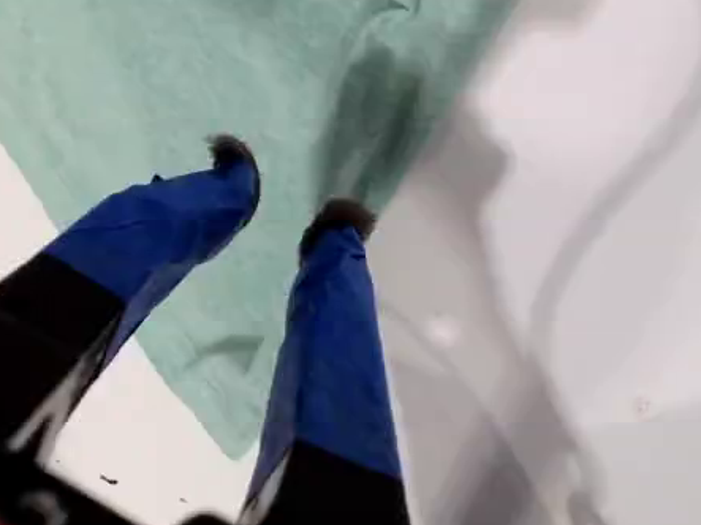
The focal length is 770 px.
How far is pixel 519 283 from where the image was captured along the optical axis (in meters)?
0.294

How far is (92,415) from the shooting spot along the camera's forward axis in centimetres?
38.0

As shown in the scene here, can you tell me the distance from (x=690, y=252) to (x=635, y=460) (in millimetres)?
79

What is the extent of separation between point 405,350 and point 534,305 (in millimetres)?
54

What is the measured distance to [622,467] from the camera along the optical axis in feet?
0.955

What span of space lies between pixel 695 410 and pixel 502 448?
7.0 cm

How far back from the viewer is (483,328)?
302 millimetres

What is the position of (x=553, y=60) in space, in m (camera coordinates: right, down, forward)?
(0.070, -0.070, 0.277)

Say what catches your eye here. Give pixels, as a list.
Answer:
- shirt (200,33)

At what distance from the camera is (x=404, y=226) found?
1.009 ft

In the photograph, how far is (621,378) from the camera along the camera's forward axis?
28.6 cm

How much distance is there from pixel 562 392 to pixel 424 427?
5.7cm

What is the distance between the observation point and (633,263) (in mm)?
277

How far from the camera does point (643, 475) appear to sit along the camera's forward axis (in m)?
0.289

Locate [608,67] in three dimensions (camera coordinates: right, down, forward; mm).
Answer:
(87, -66, 271)
